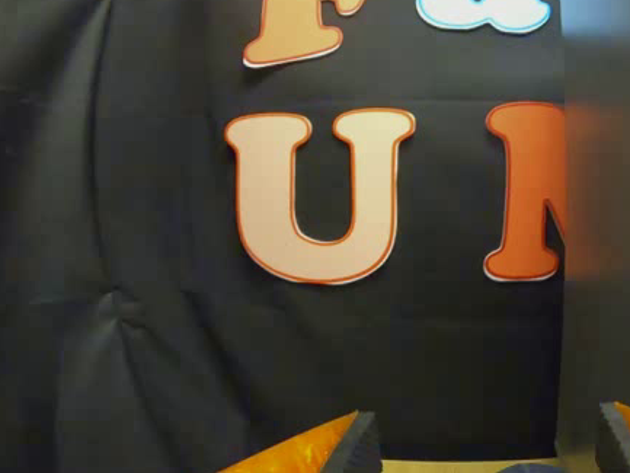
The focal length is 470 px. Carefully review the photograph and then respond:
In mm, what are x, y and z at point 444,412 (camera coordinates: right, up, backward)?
(190, -330, -692)

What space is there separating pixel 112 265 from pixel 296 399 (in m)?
0.425

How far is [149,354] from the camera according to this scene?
82.2cm

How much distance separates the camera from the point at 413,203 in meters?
0.663

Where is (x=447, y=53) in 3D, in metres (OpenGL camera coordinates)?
(0.184, 0.314, -0.630)

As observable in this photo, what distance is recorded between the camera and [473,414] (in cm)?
67.3

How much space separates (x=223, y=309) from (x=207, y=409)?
0.226 metres

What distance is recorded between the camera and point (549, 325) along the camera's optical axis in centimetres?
60.7

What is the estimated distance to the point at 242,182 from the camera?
757 mm

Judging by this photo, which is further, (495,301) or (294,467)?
(495,301)

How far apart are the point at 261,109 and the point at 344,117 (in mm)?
150

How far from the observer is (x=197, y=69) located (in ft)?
2.569

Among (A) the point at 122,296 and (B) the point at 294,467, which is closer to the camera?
(B) the point at 294,467

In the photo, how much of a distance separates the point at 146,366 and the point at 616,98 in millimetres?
877

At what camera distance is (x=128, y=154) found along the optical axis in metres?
0.814

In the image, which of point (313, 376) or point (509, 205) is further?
point (313, 376)

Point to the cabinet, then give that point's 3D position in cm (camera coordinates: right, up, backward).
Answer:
(629, 156), at (23.8, 7.0, -29.3)

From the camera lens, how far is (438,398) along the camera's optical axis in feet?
2.267
